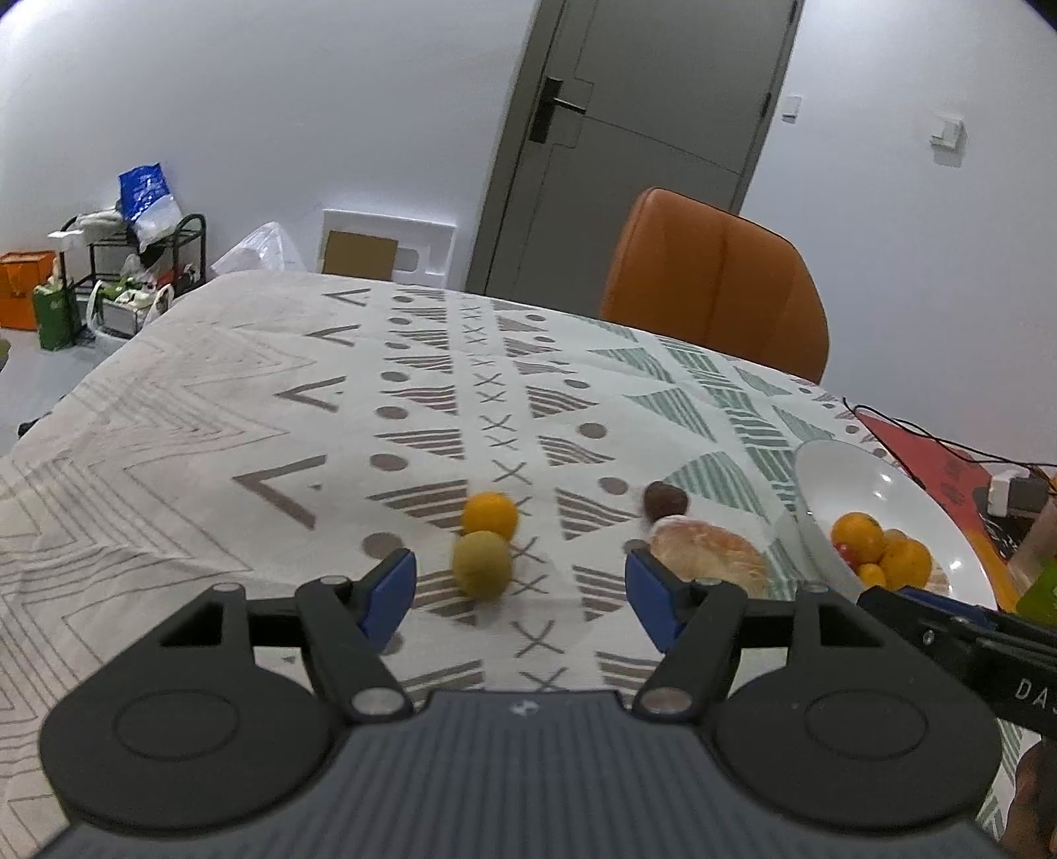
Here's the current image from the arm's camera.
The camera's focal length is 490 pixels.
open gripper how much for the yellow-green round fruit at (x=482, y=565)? 1 inch
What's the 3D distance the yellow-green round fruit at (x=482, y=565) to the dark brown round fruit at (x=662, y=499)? 5 inches
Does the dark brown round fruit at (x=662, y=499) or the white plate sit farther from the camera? The white plate
